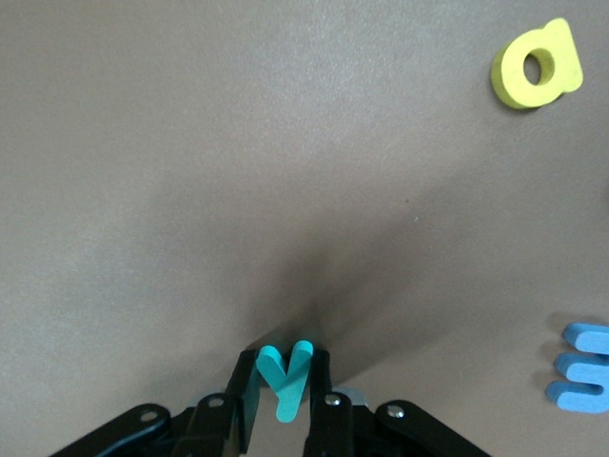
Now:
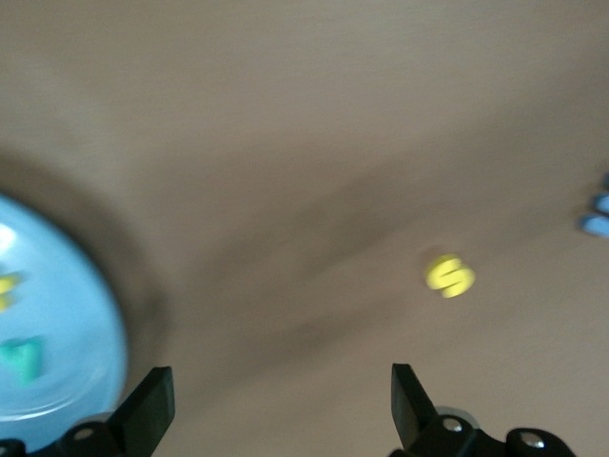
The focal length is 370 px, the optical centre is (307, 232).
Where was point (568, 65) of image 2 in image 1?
[462, 215]
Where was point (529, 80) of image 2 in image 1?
[417, 241]
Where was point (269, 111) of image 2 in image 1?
[108, 332]
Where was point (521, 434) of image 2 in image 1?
on the gripper
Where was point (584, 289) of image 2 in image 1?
out of view
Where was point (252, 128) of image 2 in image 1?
[94, 352]
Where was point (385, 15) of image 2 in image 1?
[211, 206]
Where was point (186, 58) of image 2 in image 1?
[0, 293]
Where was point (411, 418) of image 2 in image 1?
on the gripper
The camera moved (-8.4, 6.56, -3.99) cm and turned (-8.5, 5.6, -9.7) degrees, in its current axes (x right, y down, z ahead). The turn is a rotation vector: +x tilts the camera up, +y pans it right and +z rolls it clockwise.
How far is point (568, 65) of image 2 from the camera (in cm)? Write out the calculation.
Same point in image 1: (462, 215)
Lens distortion: small
With the camera's turn undone = (462, 215) rotated by (8.5, -5.6, 9.7) degrees = (428, 184)
Parallax in x = 428 - 568 = -140 px
Pixels from centre = 428 - 307 = 121 px
Depth = (focal length · move right - pixels from centre · move ahead) / parallax = (370 · (-8.4) - 121 · (-3.99)) / (-140) = (-3108 - (-482.79)) / (-140) = -2625.21 / (-140) = 18.8 cm
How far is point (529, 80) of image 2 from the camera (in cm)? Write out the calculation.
Same point in image 1: (417, 241)
Lens distortion: small
With the camera's turn undone = (417, 241) rotated by (8.5, -5.6, 9.7) degrees = (381, 202)
Parallax in x = 381 - 529 = -148 px
Pixels from centre = 381 - 307 = 74 px
Depth = (focal length · move right - pixels from centre · move ahead) / parallax = (370 · (-8.4) - 74 · (-3.99)) / (-148) = (-3108 - (-295.26)) / (-148) = -2812.74 / (-148) = 19.0 cm
